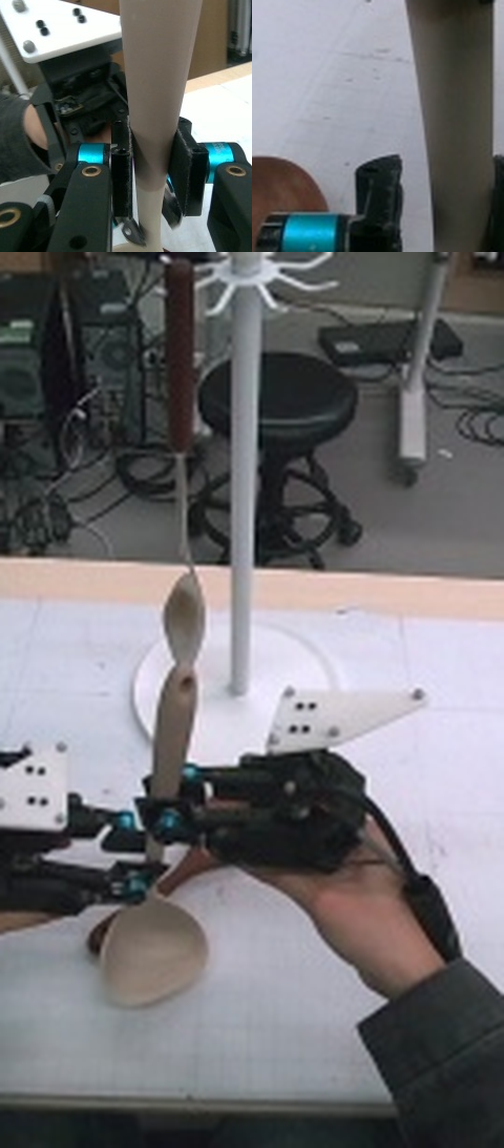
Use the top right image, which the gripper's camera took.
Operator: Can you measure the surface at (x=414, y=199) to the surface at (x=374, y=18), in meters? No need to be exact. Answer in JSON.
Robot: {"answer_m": 0.20}
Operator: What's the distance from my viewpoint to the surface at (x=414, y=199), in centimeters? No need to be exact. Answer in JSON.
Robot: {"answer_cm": 27}
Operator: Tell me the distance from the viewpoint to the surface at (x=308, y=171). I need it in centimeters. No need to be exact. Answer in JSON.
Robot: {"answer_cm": 29}
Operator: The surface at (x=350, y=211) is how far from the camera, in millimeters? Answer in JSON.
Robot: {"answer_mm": 261}
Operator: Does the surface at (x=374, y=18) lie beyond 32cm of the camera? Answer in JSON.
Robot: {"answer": true}
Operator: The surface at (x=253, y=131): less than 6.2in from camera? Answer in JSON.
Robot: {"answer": false}
